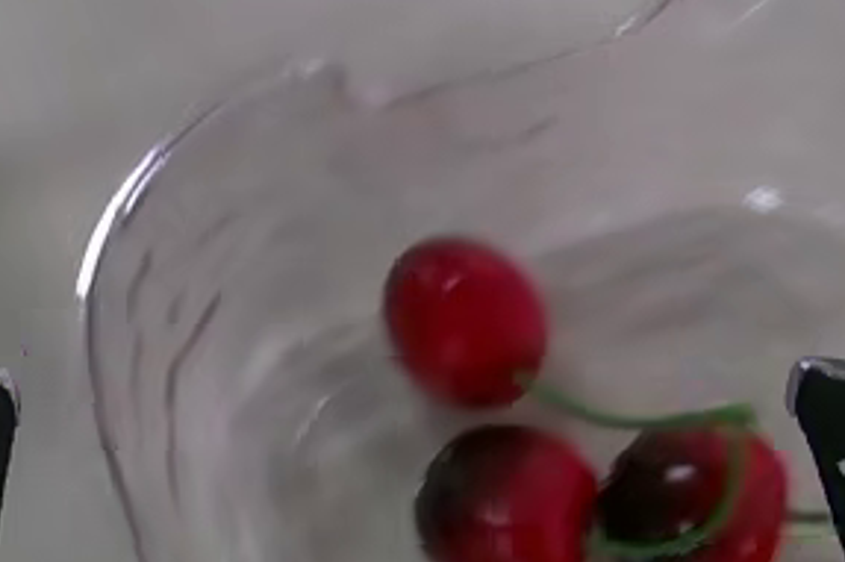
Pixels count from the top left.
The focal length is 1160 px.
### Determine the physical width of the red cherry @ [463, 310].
The red cherry @ [463, 310]: about 1.1 in.

